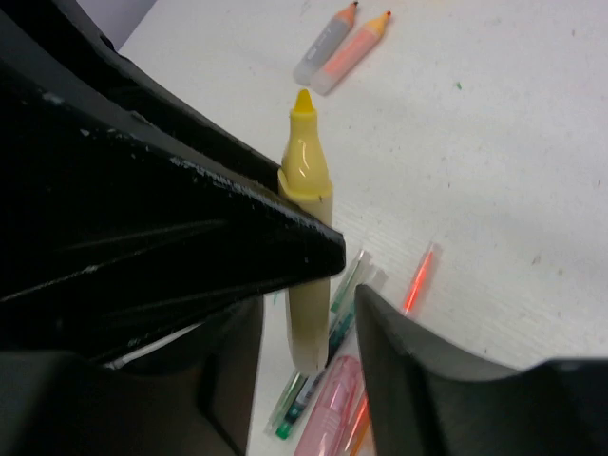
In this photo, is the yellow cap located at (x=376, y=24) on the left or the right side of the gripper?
right
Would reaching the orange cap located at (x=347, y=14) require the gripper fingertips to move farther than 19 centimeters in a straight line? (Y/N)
Y
